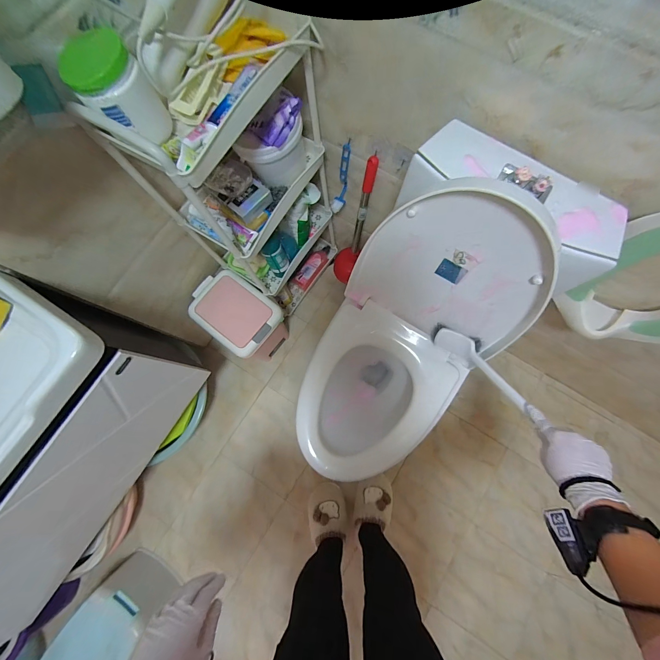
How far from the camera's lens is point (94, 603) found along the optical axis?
2.991ft

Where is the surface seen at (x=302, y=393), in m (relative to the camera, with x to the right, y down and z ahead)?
(-0.071, 0.166, 0.792)

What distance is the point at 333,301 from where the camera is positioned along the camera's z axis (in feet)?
4.108

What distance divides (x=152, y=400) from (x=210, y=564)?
2.434 ft

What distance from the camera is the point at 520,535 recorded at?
1075mm

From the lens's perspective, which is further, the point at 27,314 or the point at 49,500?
the point at 49,500

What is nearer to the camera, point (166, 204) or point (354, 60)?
point (354, 60)

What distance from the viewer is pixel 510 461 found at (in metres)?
1.130

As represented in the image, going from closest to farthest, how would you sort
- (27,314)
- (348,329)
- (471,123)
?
(27,314) < (471,123) < (348,329)

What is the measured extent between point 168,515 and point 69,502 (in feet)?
1.799

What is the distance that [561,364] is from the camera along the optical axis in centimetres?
107.4

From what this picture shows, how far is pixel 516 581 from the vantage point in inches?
41.34

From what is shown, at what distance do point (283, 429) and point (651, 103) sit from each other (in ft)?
3.907

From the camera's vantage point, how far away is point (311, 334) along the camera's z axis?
1252 mm

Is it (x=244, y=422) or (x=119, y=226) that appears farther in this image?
(x=244, y=422)

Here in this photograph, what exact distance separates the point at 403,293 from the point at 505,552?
3.374ft

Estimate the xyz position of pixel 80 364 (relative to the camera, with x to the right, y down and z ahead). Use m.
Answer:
(-0.378, 0.053, 0.460)

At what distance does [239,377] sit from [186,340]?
24.8 cm

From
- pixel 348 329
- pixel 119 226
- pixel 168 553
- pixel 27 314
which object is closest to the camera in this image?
pixel 27 314

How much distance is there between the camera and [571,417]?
3.863ft

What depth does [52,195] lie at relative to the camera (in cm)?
50.8

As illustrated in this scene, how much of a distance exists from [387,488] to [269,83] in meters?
1.162

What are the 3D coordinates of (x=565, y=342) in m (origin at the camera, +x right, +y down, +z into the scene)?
(0.732, 0.038, 0.943)
